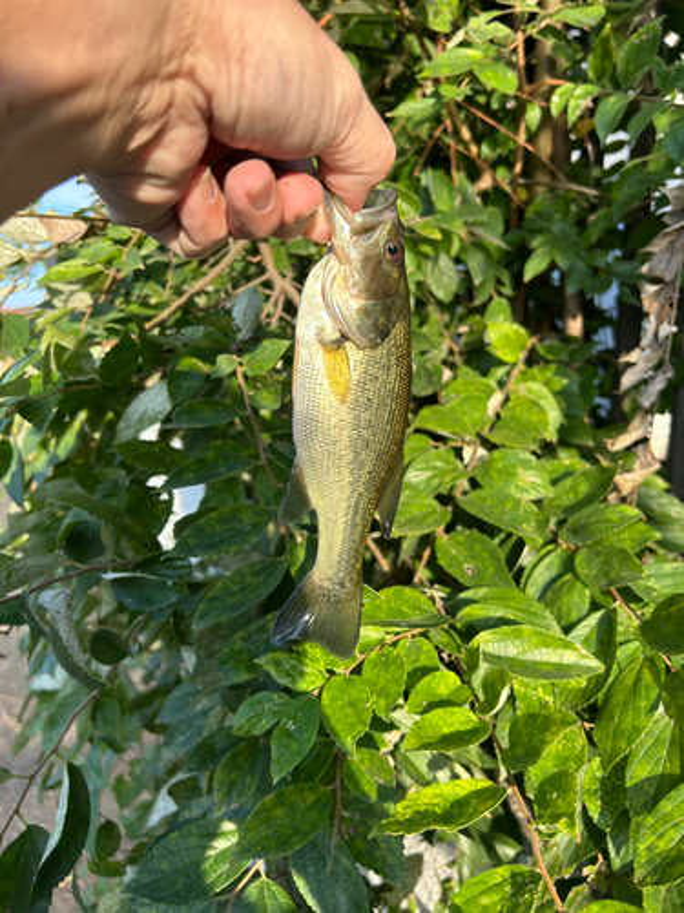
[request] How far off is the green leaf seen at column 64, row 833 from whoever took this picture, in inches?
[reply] 15.5
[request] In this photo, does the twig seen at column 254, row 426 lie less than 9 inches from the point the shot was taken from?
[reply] no
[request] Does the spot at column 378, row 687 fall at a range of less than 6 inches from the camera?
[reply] no
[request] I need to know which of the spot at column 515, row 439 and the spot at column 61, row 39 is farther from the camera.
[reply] spot at column 515, row 439
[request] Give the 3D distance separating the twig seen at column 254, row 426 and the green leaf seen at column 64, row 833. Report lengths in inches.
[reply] 7.5
